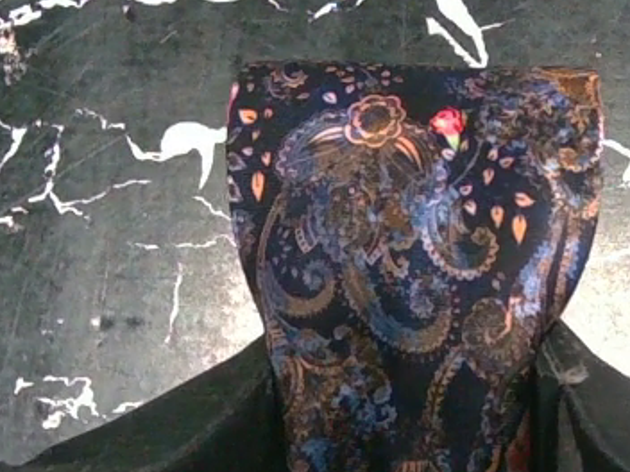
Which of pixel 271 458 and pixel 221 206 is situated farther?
pixel 221 206

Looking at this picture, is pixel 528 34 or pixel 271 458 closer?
pixel 271 458

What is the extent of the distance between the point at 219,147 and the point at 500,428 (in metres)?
0.085

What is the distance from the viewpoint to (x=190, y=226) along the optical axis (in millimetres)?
163

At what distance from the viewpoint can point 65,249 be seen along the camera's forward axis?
168 millimetres

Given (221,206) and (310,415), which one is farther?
(221,206)

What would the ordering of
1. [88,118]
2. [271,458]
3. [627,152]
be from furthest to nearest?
[88,118] → [627,152] → [271,458]

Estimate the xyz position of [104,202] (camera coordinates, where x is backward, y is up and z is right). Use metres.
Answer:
(-0.167, 0.007, -0.041)

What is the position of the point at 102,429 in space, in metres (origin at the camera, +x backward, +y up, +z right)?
(-0.091, -0.021, -0.023)

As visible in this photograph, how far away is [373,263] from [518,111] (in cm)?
3.0

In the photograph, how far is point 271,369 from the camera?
0.351 ft

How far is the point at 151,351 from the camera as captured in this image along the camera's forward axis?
16.3cm

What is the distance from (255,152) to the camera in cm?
11.3

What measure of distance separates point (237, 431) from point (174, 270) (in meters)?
0.081

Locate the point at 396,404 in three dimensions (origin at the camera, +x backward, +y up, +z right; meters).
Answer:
(-0.107, -0.023, 0.011)

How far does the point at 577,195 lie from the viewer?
106mm

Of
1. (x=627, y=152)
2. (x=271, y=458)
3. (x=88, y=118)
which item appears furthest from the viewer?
(x=88, y=118)

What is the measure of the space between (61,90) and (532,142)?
10.4 cm

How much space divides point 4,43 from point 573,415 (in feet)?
0.463

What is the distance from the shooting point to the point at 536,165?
0.106m

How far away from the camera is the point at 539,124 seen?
0.353 ft

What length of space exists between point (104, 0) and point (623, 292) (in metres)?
0.121

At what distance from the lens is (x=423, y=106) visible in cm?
11.0
